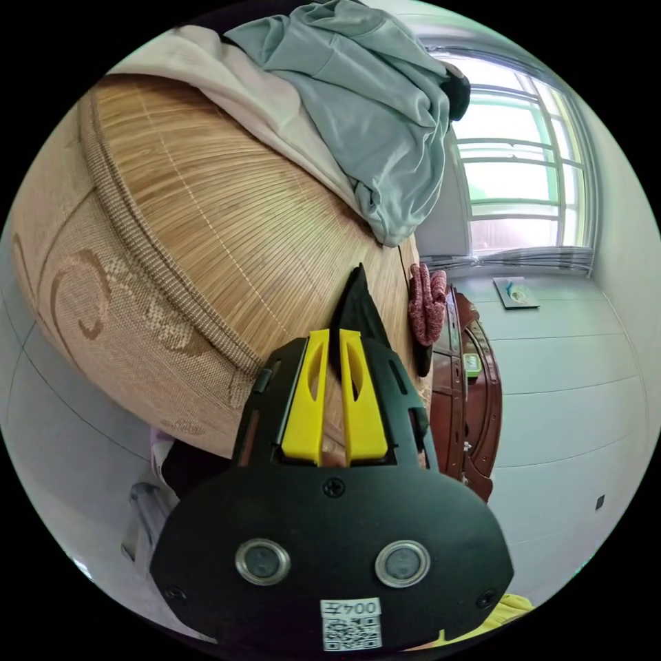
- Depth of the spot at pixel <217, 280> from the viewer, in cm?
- 12.0 cm
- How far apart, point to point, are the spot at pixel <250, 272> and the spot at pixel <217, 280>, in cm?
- 3.3 cm
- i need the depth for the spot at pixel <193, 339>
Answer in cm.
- 10.9 cm
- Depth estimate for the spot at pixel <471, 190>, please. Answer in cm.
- 161.7 cm
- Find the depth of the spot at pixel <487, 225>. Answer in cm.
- 184.2 cm
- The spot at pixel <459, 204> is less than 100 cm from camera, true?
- no
